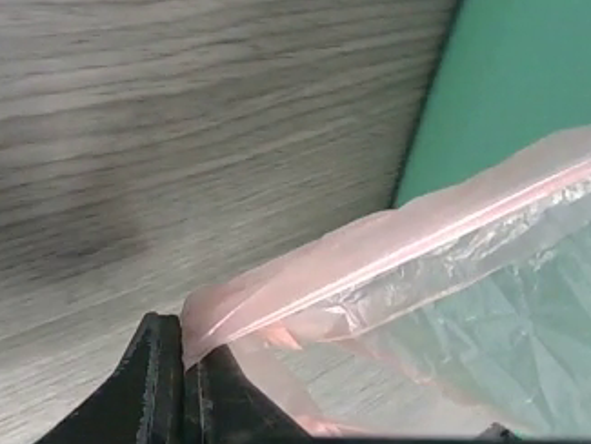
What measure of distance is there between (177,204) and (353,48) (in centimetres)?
5.9

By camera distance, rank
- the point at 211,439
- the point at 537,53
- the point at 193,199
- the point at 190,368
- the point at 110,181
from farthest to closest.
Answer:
the point at 537,53 > the point at 193,199 > the point at 110,181 > the point at 190,368 > the point at 211,439

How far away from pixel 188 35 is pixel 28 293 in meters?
0.058

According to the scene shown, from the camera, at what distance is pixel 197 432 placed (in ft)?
0.278

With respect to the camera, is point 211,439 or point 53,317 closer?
point 211,439

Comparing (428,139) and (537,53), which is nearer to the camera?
(537,53)

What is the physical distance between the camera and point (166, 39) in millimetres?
131

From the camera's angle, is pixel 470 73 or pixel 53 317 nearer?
pixel 53 317

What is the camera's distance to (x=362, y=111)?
19.3 cm

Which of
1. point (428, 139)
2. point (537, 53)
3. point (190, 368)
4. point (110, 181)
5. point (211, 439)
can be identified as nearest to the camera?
point (211, 439)

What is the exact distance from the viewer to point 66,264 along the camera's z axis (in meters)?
0.136

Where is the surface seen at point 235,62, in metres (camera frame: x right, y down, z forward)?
(-0.013, -0.033, 0.148)

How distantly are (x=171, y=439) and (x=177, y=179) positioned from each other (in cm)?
7.5

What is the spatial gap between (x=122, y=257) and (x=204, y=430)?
7.1 centimetres

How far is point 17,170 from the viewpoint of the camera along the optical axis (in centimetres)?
11.8

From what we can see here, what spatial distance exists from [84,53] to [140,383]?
0.056m

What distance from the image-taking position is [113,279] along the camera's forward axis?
0.488ft

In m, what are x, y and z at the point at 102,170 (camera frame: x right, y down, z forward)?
(-0.037, -0.010, 0.133)

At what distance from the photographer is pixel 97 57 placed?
0.395 feet

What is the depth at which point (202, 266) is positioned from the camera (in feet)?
0.561

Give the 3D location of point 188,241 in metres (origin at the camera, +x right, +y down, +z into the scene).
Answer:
(-0.025, 0.004, 0.162)

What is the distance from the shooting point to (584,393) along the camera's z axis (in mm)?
226
